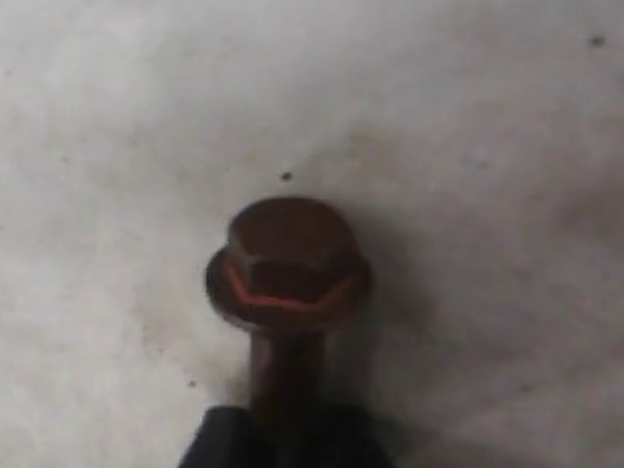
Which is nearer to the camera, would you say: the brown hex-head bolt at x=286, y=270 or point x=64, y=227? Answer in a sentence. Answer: Looking at the brown hex-head bolt at x=286, y=270 and point x=64, y=227, the camera sits closer to the brown hex-head bolt at x=286, y=270.
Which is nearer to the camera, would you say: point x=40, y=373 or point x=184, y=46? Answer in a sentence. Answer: Looking at point x=40, y=373 and point x=184, y=46, the camera sits closer to point x=184, y=46.
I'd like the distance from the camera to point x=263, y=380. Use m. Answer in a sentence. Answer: The estimated depth of point x=263, y=380 from the camera is 0.104 m.
